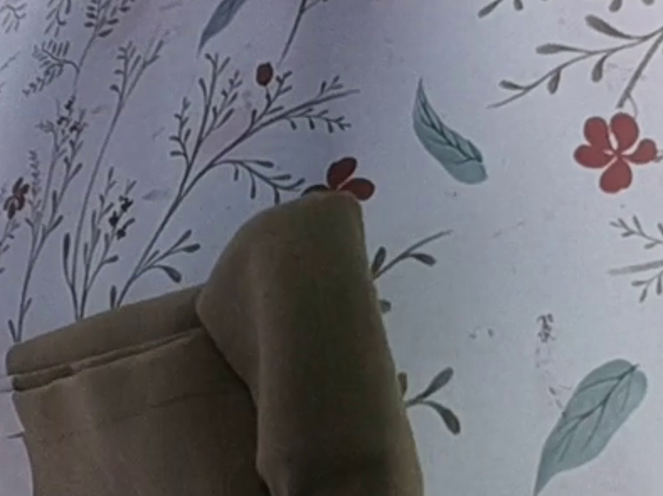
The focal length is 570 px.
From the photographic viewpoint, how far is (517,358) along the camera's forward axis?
0.104 meters

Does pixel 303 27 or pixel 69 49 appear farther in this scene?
pixel 69 49

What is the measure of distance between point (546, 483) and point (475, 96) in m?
0.086

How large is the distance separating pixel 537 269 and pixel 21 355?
0.141m

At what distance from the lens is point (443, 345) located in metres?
0.110

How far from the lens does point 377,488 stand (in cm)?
8.1

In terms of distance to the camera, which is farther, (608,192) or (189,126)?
(189,126)

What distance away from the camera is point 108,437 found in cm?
12.3

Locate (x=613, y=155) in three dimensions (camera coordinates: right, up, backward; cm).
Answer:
(5.9, 2.1, -11.1)

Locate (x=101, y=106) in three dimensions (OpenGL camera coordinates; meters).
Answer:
(-0.077, 0.048, -0.179)

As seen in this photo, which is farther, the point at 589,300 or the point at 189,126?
the point at 189,126

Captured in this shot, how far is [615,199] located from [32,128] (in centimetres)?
19.3

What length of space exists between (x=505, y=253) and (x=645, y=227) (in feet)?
0.097

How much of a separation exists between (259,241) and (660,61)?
0.327 ft

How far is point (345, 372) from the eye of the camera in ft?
0.279

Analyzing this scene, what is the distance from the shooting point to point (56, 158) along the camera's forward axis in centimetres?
17.9

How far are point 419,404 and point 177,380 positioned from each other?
5.2 centimetres

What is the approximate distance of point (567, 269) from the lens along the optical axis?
0.106m

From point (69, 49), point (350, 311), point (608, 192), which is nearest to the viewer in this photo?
point (350, 311)

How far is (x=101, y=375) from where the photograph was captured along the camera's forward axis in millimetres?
129

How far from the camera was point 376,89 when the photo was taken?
5.47 inches

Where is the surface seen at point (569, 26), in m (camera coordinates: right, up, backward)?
(0.057, 0.056, -0.126)

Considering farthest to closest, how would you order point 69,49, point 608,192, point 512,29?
point 69,49 > point 512,29 > point 608,192
